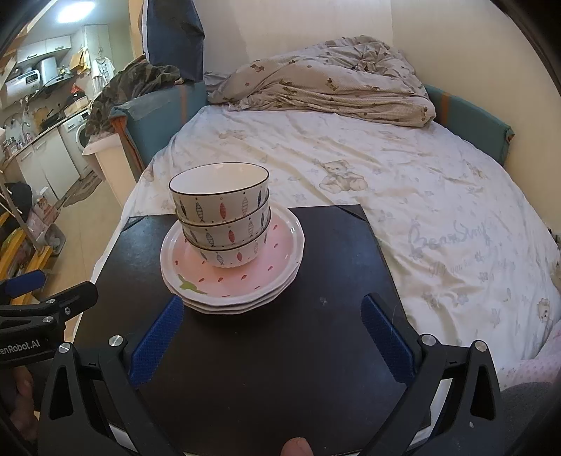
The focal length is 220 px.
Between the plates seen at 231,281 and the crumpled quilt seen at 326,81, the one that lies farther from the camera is the crumpled quilt.
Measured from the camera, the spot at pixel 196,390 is 183 mm away.
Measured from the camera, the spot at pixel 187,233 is 227 mm away.
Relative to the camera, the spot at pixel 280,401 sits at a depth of 175 mm.
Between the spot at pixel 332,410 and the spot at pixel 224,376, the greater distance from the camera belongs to the spot at pixel 224,376.
